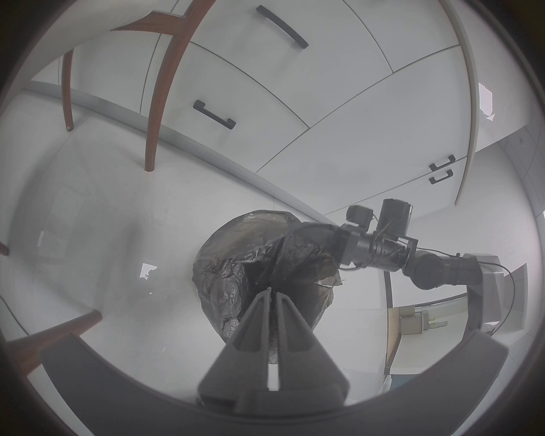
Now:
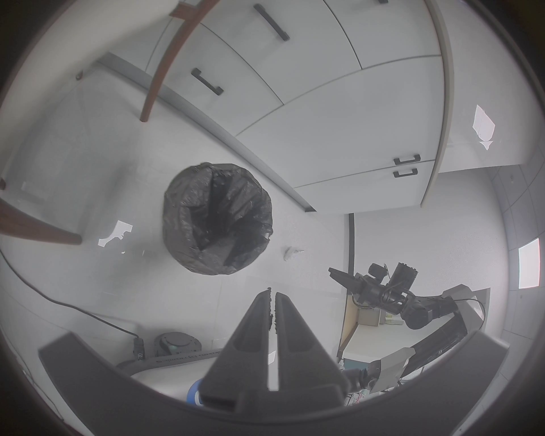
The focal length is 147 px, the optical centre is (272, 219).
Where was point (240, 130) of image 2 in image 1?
[261, 164]
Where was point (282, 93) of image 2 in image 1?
[307, 115]
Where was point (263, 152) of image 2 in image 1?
[289, 184]
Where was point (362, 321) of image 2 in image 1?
[404, 330]
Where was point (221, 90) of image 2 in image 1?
[233, 123]
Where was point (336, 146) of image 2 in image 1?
[371, 164]
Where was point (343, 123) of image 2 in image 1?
[378, 138]
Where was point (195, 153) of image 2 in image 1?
[214, 198]
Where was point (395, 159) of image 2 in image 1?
[431, 165]
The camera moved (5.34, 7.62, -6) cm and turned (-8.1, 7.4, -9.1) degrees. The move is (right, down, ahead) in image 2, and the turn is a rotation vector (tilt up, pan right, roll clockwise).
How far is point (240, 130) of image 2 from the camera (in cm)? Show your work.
Same point in image 1: (261, 164)
Lens distortion: too large to triangulate
Depth ≈ 44.8 cm
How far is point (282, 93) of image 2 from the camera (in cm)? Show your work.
Same point in image 1: (307, 115)
Lens distortion: too large to triangulate
Depth ≈ 31.1 cm
